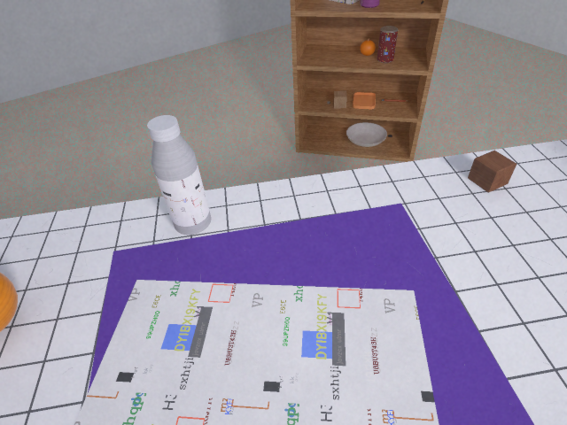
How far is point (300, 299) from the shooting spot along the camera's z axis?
0.40 meters

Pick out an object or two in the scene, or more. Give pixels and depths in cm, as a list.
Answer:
- bottle (178, 176): 41.0 cm
- cube (492, 171): 47.8 cm

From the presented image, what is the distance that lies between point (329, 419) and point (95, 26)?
279.5 centimetres

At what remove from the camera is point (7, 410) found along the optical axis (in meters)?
0.33

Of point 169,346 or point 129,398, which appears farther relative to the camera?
point 169,346

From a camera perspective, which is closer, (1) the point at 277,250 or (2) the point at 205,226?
(1) the point at 277,250

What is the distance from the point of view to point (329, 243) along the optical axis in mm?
448

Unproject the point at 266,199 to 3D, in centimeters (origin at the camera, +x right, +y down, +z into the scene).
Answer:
(-2.3, -1.7, 51.1)

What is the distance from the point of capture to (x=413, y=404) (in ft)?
1.04

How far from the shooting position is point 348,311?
38.3 centimetres

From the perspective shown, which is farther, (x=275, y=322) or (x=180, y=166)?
(x=180, y=166)

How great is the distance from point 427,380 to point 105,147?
2.00 m

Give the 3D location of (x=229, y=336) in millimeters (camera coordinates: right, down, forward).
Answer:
(-52, 119, 371)

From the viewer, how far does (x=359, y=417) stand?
0.31 meters

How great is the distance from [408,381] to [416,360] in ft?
0.07

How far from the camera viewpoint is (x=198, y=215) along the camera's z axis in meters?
0.46

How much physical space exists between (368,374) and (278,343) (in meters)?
0.08

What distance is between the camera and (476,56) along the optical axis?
2522 mm
